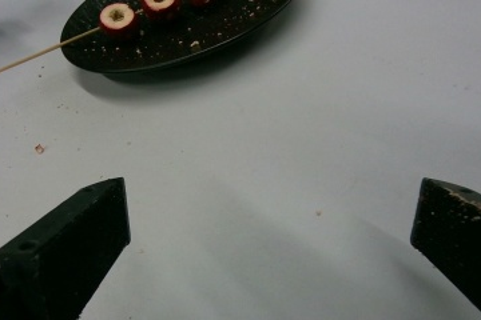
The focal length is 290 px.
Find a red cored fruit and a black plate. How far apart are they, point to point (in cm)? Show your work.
Red cored fruit: at (118, 16), depth ≈ 22.4 cm
Black plate: at (210, 27), depth ≈ 21.0 cm
Difference across the image ≈ 7.5 cm
Depth difference = 22.4 - 21.0 = 1.4 cm
Distance = √(difference across the image² + depth difference²) = √(7.5² + 1.4²) = 7.6 cm
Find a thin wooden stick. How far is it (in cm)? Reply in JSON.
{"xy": [94, 30], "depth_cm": 23.8}
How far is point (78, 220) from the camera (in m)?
0.065
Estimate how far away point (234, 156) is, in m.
0.151
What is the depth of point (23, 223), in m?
0.155
